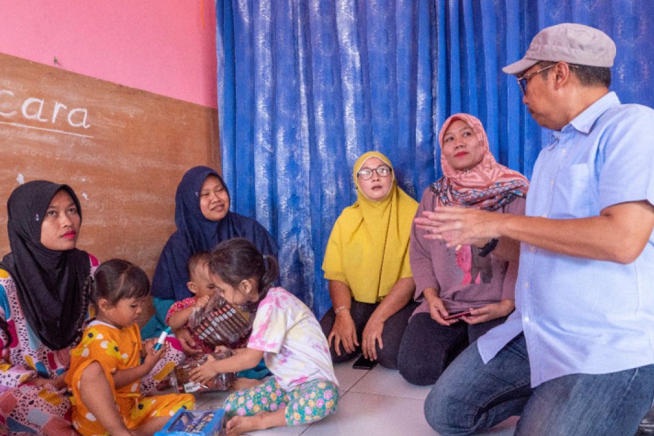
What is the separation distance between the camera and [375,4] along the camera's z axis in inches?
104

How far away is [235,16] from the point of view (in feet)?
10.1

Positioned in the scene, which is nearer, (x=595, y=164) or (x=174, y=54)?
(x=595, y=164)

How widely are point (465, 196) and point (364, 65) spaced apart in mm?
1008

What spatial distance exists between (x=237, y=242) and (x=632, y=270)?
1.21 m

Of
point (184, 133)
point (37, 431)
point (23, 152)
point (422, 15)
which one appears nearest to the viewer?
point (37, 431)

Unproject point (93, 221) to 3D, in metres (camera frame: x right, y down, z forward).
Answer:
(-1.09, 0.02, 2.43)

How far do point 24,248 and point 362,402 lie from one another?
1.34m

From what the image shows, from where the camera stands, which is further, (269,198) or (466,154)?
(269,198)

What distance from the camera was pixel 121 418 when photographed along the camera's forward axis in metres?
1.62

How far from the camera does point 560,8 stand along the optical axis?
7.48ft

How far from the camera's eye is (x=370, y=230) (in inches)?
102

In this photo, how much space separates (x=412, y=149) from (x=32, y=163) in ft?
5.72

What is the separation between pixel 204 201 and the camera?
8.55 ft

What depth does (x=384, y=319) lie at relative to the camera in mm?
2407

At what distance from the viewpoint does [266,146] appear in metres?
3.02

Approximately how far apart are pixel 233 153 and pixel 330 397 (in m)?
1.84

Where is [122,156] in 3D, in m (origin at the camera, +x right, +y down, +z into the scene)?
(-1.02, -0.31, 2.60)

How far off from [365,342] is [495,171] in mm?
948

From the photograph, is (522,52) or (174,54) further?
(174,54)

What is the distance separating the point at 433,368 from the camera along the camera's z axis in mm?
2033

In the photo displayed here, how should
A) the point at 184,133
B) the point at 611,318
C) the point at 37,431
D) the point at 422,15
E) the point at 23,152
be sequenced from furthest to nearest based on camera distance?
the point at 184,133, the point at 422,15, the point at 23,152, the point at 37,431, the point at 611,318

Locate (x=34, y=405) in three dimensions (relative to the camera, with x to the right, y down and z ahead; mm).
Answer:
(-921, 590, 1635)
